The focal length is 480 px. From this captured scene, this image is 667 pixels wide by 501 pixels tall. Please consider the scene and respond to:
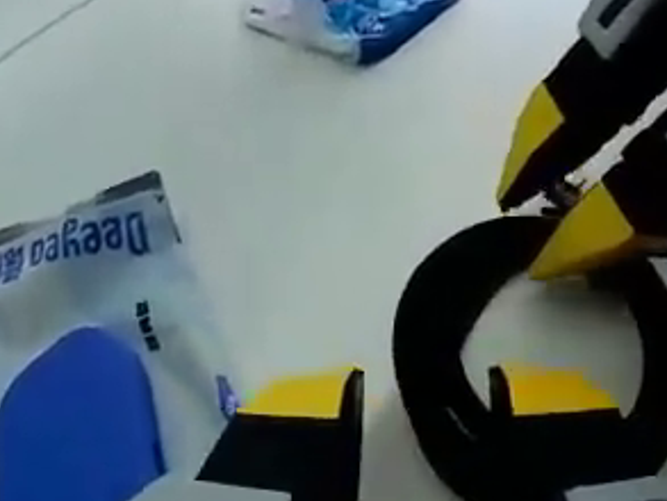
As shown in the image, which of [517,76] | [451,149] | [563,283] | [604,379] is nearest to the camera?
[604,379]

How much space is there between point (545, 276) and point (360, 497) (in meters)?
0.092

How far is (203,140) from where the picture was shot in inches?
8.83

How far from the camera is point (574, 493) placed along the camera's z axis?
0.063 meters

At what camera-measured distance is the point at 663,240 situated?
0.360 feet

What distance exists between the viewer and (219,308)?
17.4cm

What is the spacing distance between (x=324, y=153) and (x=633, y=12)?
14.0 centimetres

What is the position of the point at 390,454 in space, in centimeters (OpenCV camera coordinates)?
(1.5, 6.4, 14.0)

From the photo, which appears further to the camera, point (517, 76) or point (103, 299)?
point (517, 76)

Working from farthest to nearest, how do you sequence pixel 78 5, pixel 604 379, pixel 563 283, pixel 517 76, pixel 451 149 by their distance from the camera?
pixel 78 5 > pixel 517 76 > pixel 451 149 > pixel 563 283 > pixel 604 379

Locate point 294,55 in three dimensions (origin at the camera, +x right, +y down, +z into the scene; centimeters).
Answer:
(-2.4, -10.8, 25.6)

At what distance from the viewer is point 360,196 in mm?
196

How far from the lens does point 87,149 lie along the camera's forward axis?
9.08 inches

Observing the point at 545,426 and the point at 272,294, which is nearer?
the point at 545,426

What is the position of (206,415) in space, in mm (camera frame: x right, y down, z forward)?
(-43, 55, 149)

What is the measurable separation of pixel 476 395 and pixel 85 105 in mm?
257

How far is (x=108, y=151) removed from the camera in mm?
228

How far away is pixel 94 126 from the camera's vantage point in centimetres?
24.0

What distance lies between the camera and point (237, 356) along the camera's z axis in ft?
0.535

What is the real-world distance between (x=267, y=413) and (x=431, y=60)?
0.214 m

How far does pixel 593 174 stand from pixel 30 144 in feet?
0.984

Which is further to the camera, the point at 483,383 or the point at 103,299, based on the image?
the point at 103,299

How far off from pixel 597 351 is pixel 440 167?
10.1 cm
